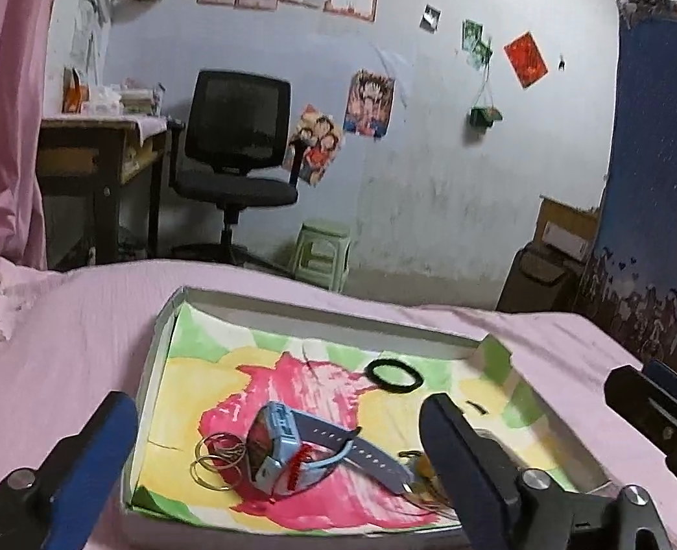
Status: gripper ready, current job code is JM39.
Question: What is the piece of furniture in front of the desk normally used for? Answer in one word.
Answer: Sitting

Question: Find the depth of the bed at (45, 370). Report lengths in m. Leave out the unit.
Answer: 0.223

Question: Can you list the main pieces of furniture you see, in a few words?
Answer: Desk, office chair, stool, bed

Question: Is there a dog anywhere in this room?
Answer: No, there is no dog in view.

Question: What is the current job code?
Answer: The current job code is JM39.

